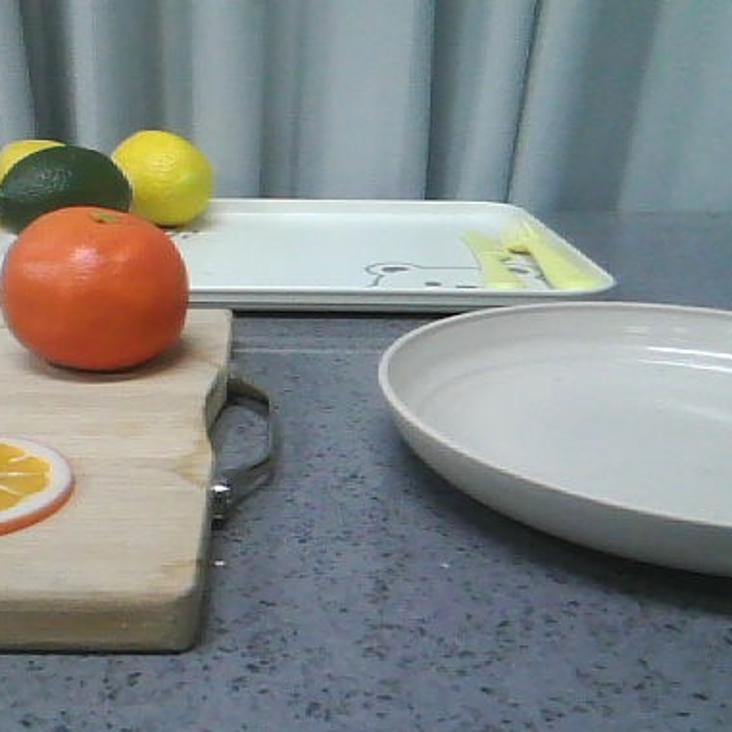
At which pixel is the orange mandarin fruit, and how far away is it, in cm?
(87, 289), 32.8 cm
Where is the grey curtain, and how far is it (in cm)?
(556, 108), 73.5 cm
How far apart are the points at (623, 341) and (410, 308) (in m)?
0.112
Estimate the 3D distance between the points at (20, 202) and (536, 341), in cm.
32.7
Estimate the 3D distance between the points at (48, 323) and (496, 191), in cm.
52.3
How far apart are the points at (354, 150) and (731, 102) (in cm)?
30.6
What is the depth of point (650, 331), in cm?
39.4
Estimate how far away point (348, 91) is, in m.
0.736
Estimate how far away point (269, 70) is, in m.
0.796
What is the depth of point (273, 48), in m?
0.789
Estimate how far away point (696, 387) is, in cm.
37.5
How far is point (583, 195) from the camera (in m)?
0.794
